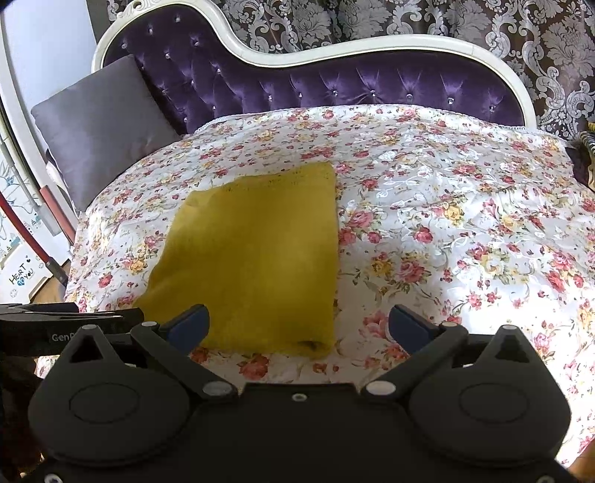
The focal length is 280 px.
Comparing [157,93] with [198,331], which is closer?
[198,331]

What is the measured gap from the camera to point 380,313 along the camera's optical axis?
228 mm

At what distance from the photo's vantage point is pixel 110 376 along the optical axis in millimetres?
51

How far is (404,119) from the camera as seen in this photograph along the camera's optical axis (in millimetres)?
508

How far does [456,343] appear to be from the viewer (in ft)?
0.24

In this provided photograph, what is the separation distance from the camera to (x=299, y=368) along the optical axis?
0.21 m

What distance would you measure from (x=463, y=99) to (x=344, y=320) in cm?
56.9

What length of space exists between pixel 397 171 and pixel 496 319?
245 millimetres

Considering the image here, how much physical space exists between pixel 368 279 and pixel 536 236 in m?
0.23

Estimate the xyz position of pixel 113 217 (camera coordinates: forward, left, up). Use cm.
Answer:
(47.4, 38.5, 5.7)

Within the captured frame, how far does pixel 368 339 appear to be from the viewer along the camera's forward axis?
21.4cm

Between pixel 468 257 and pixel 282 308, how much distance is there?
0.654ft

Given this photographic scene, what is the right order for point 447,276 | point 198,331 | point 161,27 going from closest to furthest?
point 198,331 → point 447,276 → point 161,27

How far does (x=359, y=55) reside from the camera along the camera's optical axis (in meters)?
0.55

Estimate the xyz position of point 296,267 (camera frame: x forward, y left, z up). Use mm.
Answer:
(256, 4, -21)

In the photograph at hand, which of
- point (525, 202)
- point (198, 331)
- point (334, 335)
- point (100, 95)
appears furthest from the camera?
point (100, 95)

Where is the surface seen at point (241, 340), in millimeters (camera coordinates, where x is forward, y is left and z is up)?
(217, 49, -80)

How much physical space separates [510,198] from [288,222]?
29.8 cm

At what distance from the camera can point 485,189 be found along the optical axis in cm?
32.5

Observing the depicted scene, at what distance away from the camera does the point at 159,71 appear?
0.67 m

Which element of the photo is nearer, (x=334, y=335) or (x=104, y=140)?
(x=334, y=335)

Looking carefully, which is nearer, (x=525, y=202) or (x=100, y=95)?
(x=525, y=202)

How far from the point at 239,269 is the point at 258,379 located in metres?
0.11
